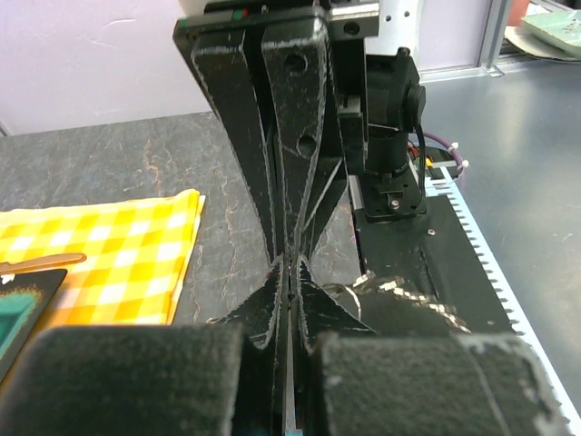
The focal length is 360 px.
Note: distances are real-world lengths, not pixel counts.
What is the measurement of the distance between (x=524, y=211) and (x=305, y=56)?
0.372 m

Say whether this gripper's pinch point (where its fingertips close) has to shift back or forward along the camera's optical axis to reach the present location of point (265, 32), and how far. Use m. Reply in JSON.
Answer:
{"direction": "back", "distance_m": 0.025}

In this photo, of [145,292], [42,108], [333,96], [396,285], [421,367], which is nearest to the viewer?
[421,367]

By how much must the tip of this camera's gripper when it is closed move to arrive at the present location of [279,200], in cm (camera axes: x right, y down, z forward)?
(-0.6, -2.7, 1.0)

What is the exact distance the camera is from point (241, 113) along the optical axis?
14.2 cm

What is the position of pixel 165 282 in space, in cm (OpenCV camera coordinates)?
(-13.6, 6.7, 37.2)

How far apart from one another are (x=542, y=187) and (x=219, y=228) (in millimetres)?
388

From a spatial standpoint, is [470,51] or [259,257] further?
[470,51]

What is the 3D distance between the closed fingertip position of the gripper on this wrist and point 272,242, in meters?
0.019

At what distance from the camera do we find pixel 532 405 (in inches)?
1.17

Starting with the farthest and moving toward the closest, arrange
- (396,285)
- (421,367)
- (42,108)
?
1. (42,108)
2. (396,285)
3. (421,367)

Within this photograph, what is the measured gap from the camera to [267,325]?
0.262ft

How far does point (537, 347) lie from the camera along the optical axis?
28.4 cm

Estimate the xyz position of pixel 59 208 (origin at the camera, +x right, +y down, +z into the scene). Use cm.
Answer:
(-33.4, -1.5, 49.9)

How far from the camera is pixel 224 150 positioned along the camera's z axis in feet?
1.876

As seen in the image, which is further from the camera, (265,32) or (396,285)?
(396,285)

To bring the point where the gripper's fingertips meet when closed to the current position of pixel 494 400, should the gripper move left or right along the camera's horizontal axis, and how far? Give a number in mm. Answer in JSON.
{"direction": "right", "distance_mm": 18}

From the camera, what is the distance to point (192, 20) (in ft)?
0.447

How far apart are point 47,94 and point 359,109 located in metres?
0.781

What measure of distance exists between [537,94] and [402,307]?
483 millimetres

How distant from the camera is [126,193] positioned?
1.694 ft

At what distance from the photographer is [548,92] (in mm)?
574

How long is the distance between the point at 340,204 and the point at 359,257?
8.4cm

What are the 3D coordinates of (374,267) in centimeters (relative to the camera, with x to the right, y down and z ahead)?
(8.0, 4.9, 36.3)

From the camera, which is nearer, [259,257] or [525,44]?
[259,257]

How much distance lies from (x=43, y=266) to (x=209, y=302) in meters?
0.223

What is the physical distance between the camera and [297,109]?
0.137 meters
